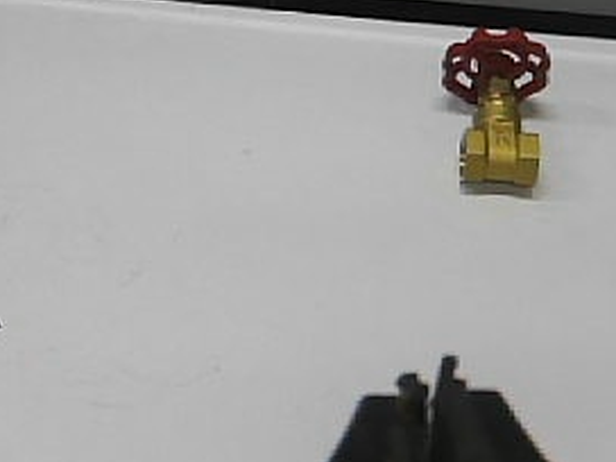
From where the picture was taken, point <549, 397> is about 416 mm away.
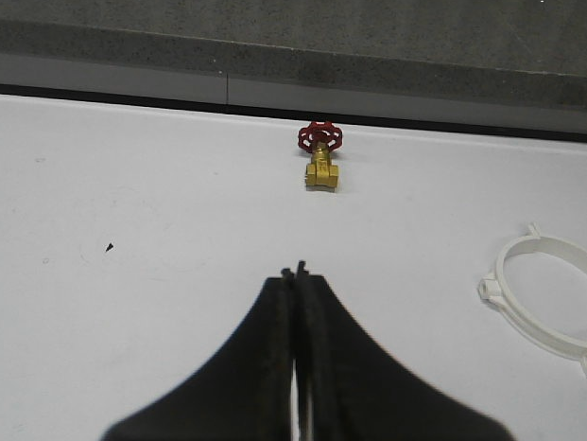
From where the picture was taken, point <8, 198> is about 449 mm away.
